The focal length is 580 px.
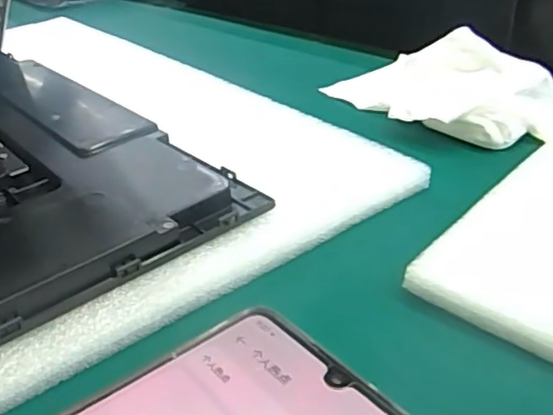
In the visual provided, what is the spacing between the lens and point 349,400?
144 mm

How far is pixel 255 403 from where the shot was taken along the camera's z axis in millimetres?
143

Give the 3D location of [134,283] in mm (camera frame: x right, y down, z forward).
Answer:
(-46, 25, 182)

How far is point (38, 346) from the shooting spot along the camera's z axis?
6.25 inches

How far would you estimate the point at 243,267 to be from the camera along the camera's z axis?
19.6 cm

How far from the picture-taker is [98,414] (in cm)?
13.9

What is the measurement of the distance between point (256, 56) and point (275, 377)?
303 millimetres

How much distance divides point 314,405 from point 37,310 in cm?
8.6

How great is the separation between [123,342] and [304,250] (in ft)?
0.241

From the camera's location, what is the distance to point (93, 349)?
16.4cm

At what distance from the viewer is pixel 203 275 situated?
0.189 metres

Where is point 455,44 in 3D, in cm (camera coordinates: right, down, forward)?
(8.3, -7.7, 29.4)

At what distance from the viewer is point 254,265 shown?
0.649ft

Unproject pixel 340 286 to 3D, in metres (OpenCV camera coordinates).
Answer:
(0.020, 0.027, 0.199)

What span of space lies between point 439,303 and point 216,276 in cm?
6.9

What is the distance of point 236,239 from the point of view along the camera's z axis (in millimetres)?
204
